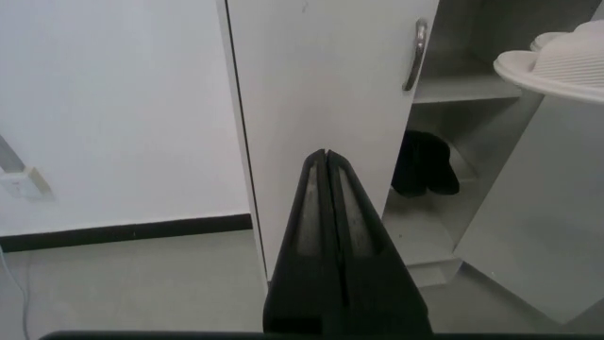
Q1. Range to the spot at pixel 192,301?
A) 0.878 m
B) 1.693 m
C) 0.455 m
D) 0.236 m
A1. A)

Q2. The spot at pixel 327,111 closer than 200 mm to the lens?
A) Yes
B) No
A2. B)

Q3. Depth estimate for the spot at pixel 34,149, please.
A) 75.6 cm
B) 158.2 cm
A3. A)

